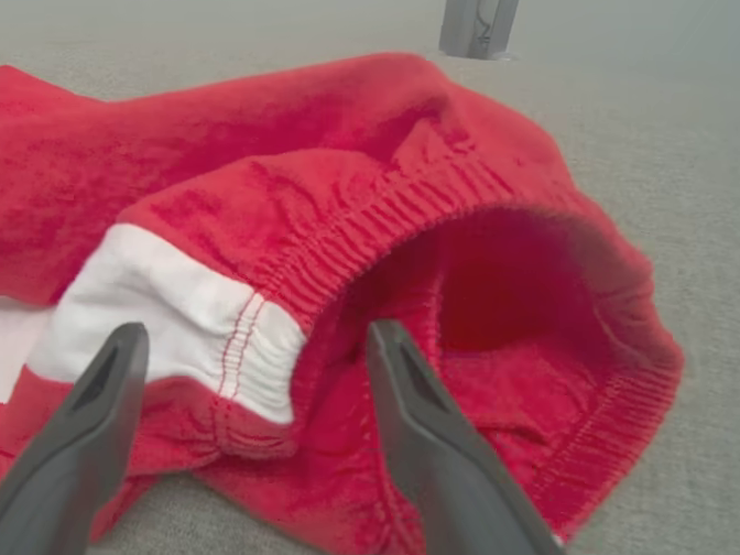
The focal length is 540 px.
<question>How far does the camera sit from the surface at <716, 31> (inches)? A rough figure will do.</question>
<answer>23 inches.</answer>
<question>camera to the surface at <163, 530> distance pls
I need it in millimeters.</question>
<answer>129 millimeters.</answer>
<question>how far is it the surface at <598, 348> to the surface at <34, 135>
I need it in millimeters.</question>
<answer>154 millimeters.</answer>
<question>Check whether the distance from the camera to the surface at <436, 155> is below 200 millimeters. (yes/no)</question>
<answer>Yes.</answer>
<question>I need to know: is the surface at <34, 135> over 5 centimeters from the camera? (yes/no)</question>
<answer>Yes.</answer>
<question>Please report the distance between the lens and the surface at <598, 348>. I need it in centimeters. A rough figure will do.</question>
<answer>15 centimeters.</answer>
